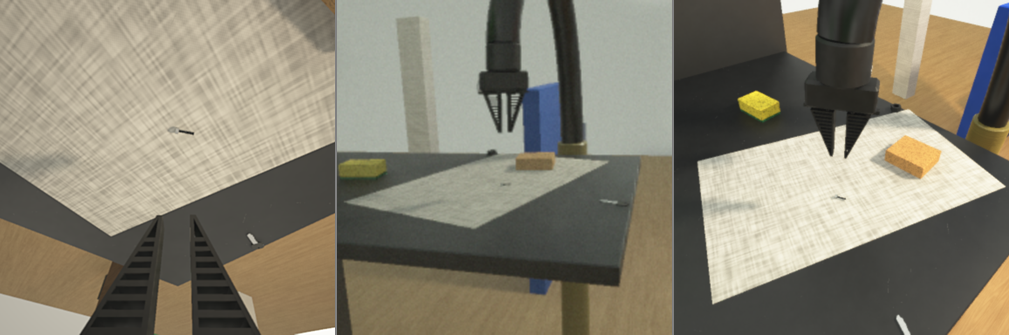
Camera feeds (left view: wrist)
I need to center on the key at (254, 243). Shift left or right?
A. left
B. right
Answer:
B. right
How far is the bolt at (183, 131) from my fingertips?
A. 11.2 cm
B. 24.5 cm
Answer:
A. 11.2 cm
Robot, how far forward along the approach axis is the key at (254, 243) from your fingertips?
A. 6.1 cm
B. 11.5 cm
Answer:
B. 11.5 cm
